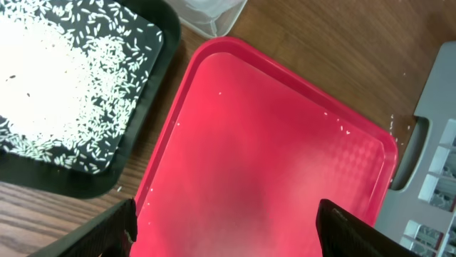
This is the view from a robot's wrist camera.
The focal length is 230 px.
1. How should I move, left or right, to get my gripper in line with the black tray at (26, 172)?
left
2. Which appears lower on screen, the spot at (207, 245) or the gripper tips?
the spot at (207, 245)
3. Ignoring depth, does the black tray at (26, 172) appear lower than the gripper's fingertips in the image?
no
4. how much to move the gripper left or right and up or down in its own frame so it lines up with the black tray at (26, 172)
left 6.7 inches, down 1.8 inches
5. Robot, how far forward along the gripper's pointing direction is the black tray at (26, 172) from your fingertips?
3.4 inches
